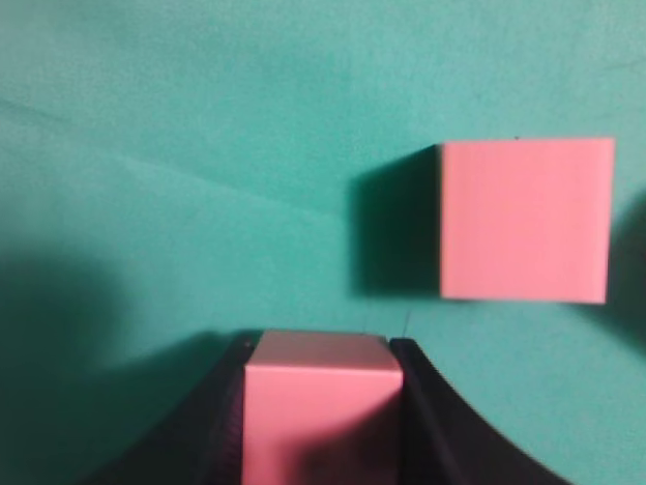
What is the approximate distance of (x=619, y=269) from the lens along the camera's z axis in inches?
4.84

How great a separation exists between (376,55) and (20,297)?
12.7 centimetres

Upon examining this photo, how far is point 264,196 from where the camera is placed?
0.136m

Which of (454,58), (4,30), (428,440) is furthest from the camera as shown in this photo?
(4,30)

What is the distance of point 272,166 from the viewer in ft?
0.443

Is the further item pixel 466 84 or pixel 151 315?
pixel 151 315

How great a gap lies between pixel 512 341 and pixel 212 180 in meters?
0.090

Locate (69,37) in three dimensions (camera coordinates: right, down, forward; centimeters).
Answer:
(-7.2, -5.8, 14.3)

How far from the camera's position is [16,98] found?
15.0 cm

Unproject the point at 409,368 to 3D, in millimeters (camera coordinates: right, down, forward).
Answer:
(17, 24, 100)

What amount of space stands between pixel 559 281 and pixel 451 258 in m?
0.020

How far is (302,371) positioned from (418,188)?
0.183 feet

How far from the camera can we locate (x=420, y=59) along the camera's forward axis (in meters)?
0.123

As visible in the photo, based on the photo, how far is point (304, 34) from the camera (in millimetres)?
129

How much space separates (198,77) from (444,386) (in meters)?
0.100

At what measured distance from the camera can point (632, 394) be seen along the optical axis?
5.04 inches

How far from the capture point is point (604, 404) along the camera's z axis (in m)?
0.130

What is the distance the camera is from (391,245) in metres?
0.131

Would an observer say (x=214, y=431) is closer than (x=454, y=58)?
Yes

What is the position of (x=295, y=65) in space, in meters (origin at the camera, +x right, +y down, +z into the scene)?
(-0.007, -0.046, 0.130)

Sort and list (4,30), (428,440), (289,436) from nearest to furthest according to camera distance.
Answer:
(428,440), (289,436), (4,30)

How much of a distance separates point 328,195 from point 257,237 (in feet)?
0.076

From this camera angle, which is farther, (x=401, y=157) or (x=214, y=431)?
(x=401, y=157)
